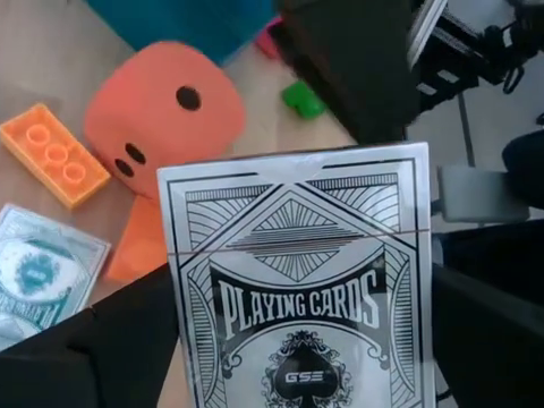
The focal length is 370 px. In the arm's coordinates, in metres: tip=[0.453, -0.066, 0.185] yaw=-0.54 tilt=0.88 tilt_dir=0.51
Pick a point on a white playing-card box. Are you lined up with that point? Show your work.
White playing-card box: pixel (298, 272)
Where the gripper would land if it went straight down: (294, 271)
Offset right in the picture: about -0.011 m
Offset up in the picture: about -0.004 m
Picture right, in the arm's axes = (cos(yaw), sin(yaw)) = (cos(-0.54), sin(-0.54)) = (0.858, -0.514)
Picture up, in the arm's axes = (-sin(yaw), cos(yaw)) = (0.514, 0.858)
Move = offset right * picture right + offset up * picture up = -0.011 * (0.858, -0.514) + (-0.004) * (0.514, 0.858) = (-0.011, 0.002) m
New position = tip + move = (0.453, -0.066) + (-0.011, 0.002) = (0.442, -0.064) m
Distance to move = sqrt((-0.011)^2 + 0.002^2) = 0.011 m
Lined up (within 0.02 m)? 0.011 < 0.02, so yes
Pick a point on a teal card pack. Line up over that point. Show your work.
Teal card pack: pixel (14, 282)
Where the gripper would land if it went straight down: (294, 271)
Offset right in the picture: about -0.078 m
Offset up in the picture: about 0.015 m, after correcting for the viewing angle (in raw pixels, the point is below the landing spot)
Picture right, in the arm's axes = (cos(yaw), sin(yaw)) = (cos(-0.54), sin(-0.54)) = (0.858, -0.514)
Picture up, in the arm's axes = (-sin(yaw), cos(yaw)) = (0.514, 0.858)
Move = offset right * picture right + offset up * picture up = -0.078 * (0.858, -0.514) + 0.015 * (0.514, 0.858) = (-0.059, 0.053) m
New position = tip + move = (0.453, -0.066) + (-0.059, 0.053) = (0.394, -0.013) m
Distance to move = sqrt((-0.059)^2 + 0.053^2) = 0.079 m
Already lined up (within 0.02 m)? 0.079 >= 0.02, so no
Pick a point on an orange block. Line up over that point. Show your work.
Orange block: pixel (53, 153)
Where the gripper would land if it went straight down: (294, 271)
Offset right in the picture: about -0.073 m
Offset up in the picture: about 0.098 m
Picture right, in the arm's axes = (cos(yaw), sin(yaw)) = (cos(-0.54), sin(-0.54)) = (0.858, -0.514)
Picture up, in the arm's axes = (-sin(yaw), cos(yaw)) = (0.514, 0.858)
Move = offset right * picture right + offset up * picture up = -0.073 * (0.858, -0.514) + 0.098 * (0.514, 0.858) = (-0.012, 0.122) m
New position = tip + move = (0.453, -0.066) + (-0.012, 0.122) = (0.441, 0.056) m
Distance to move = sqrt((-0.012)^2 + 0.122^2) = 0.123 m
Already lined up (within 0.02 m)? 0.123 >= 0.02, so no
